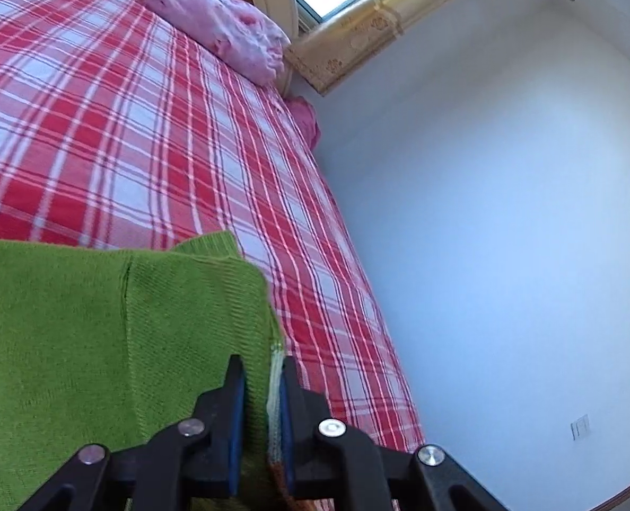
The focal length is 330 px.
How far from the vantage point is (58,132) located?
0.757 feet

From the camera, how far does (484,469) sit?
104.0 centimetres

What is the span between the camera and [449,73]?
1.713 m

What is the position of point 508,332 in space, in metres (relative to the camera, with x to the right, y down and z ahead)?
(0.855, 0.306, 1.207)

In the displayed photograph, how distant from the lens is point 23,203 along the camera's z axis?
16.8cm

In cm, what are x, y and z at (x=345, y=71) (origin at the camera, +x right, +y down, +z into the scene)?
(18.7, -93.2, 146.2)

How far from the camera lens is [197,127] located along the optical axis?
1.522 ft

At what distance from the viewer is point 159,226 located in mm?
285

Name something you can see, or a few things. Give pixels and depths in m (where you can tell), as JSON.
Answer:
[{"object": "pink pillow", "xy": [223, 27], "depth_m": 0.830}, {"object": "small green knit sweater", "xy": [101, 340]}, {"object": "red plaid bedspread", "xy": [59, 123], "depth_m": 0.237}]

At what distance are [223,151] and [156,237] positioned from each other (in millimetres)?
266

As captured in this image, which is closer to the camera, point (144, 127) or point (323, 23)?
point (144, 127)

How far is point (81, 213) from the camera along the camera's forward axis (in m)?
0.214

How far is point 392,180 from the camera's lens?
1784 mm

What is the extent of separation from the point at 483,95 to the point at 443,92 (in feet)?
0.855

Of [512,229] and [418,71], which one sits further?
[418,71]

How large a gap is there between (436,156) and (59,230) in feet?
5.844

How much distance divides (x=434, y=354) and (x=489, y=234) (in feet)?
2.011

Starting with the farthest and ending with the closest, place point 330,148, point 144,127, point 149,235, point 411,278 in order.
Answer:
point 330,148
point 411,278
point 144,127
point 149,235
